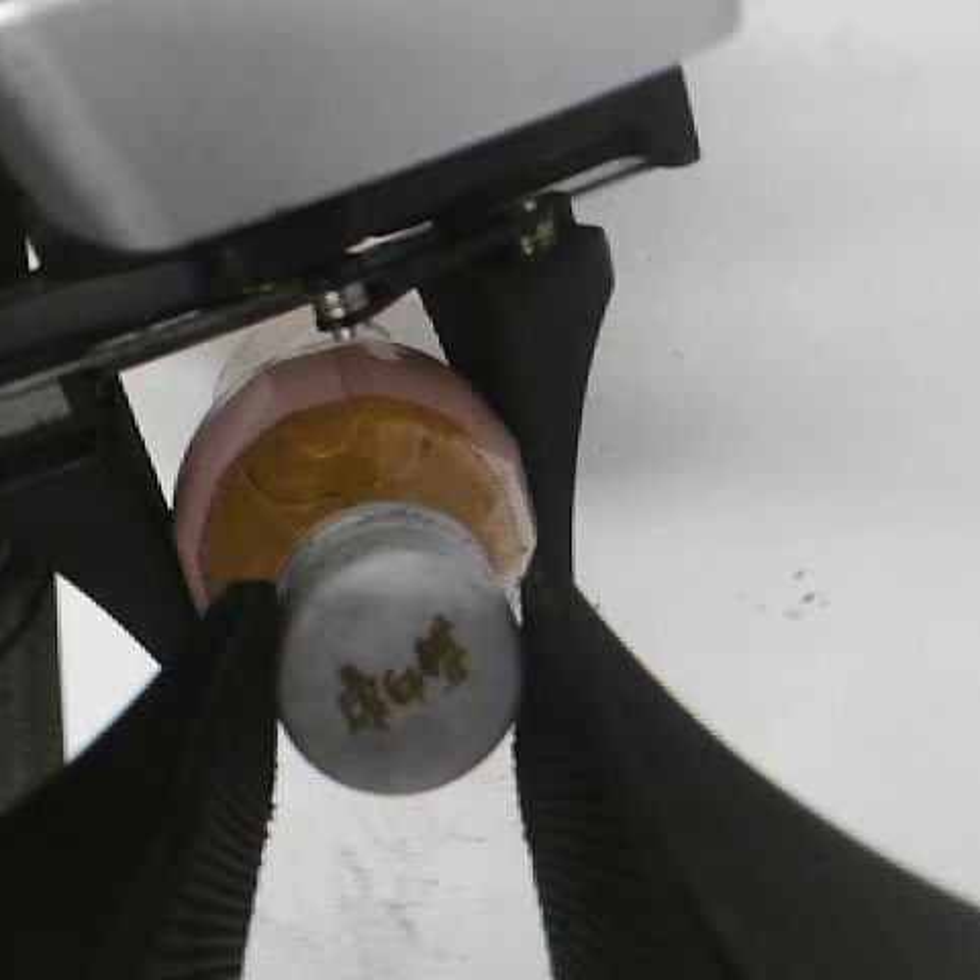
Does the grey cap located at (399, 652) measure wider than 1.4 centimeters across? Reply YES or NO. YES
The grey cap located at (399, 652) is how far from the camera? The distance from the camera to the grey cap located at (399, 652) is 10.6 centimeters.
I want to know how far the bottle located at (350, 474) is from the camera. Along the camera's viewing axis, the bottle located at (350, 474) is 14.4 centimeters out.
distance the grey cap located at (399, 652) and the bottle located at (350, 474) As the crow flies, the grey cap located at (399, 652) to the bottle located at (350, 474) is 4.2 centimeters.
